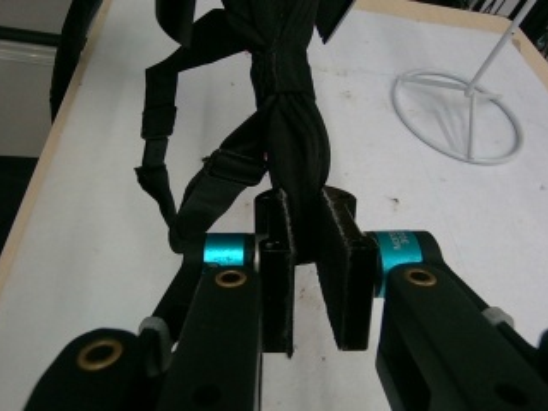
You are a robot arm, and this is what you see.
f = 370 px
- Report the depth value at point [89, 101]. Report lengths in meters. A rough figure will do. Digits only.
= 0.30
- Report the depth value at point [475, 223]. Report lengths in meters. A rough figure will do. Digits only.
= 0.30
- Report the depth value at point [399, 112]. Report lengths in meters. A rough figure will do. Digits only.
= 0.37
